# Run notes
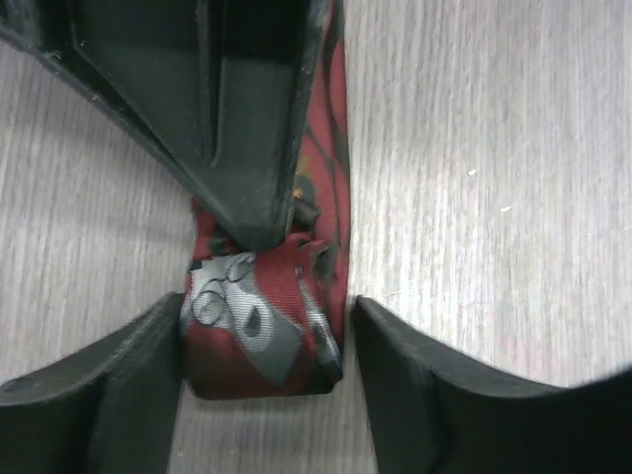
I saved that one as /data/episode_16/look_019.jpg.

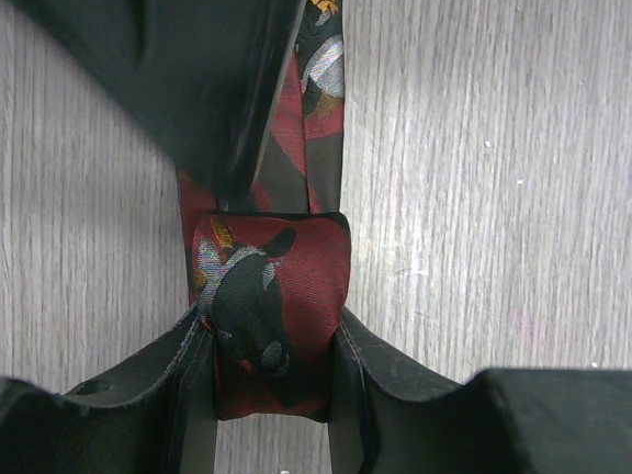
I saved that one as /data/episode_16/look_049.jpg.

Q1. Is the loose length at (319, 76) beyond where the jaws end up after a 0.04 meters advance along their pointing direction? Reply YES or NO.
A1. YES

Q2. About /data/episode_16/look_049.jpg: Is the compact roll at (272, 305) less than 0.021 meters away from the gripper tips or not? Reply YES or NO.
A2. NO

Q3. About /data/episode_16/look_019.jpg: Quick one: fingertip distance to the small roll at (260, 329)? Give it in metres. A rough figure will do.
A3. around 0.03 meters

